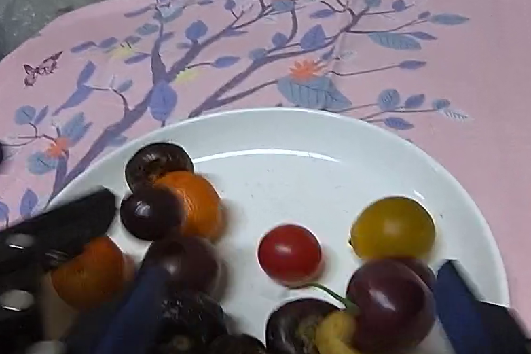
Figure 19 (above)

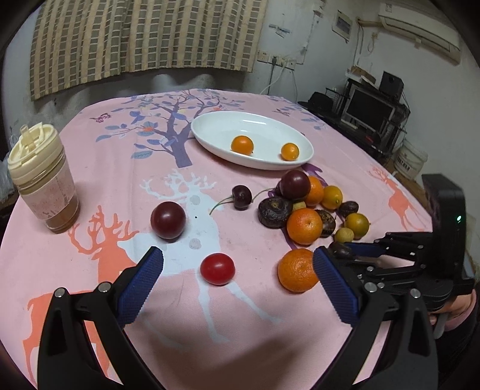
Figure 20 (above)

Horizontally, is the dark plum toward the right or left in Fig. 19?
Right
